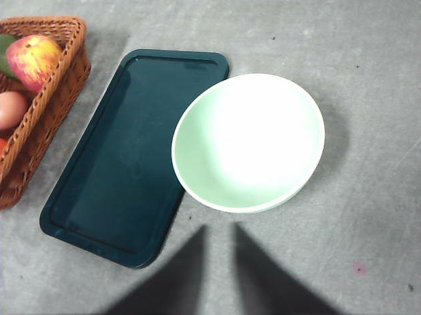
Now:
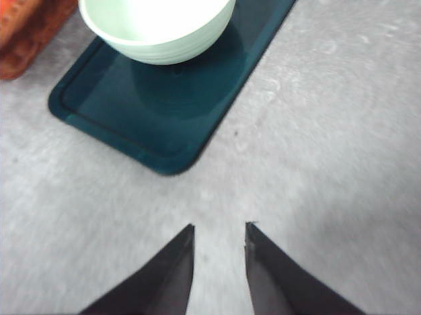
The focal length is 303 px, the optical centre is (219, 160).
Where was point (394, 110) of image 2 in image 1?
hidden
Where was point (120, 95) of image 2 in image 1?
[95, 204]
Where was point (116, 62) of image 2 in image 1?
[92, 174]
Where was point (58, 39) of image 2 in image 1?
[43, 164]
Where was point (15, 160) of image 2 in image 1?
[21, 277]
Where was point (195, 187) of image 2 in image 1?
hidden
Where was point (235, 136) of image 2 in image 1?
[190, 220]
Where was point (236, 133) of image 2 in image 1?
[190, 217]
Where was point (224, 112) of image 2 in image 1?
[178, 201]
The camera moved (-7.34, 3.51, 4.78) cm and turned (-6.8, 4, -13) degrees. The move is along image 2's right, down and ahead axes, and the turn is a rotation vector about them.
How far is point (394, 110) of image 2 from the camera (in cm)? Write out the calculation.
In image 1: hidden, so can't triangulate
Estimated depth ~ 24.8 cm
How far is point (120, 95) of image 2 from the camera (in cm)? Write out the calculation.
In image 1: (95, 204)
Lens distortion: small
Corrected for the turn = (95, 204) rotated by (6.8, -4, 13) degrees = (67, 137)
Disparity in x = 67 - 120 = -53 px
Pixels from centre = 67 - 219 = -152 px
Depth = (focal length * move right - pixels from centre * move ahead) / disparity = (303 * (-7.34) - (-152) * 4.78) / (-53) = (-2224.02 - (-726.56)) / (-53) = -1497.46 / (-53) = 28.3 cm
